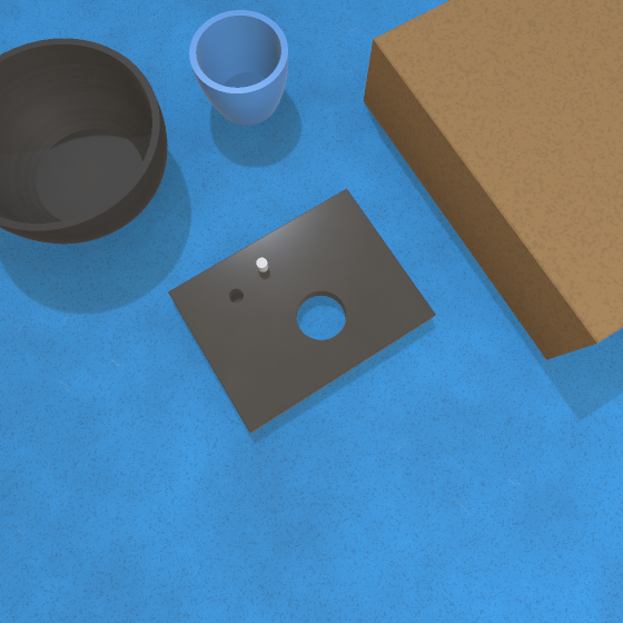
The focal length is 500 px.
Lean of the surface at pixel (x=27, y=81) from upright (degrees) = 11
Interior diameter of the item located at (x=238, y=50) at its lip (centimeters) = 4.9
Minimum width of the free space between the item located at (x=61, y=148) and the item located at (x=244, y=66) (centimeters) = 2.6
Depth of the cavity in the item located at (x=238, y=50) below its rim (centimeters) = 3.9
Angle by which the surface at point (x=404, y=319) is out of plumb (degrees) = 90
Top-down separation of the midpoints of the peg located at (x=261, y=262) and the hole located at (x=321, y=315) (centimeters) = 4.4
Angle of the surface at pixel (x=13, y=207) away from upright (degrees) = 33
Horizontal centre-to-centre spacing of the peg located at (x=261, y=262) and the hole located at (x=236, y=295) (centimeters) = 2.3
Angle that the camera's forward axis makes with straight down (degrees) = 14
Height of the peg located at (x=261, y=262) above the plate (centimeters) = 0.7
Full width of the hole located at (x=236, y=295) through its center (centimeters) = 0.8
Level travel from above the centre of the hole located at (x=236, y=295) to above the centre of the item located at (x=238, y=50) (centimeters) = 13.7
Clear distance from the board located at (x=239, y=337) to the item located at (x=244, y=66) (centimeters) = 6.7
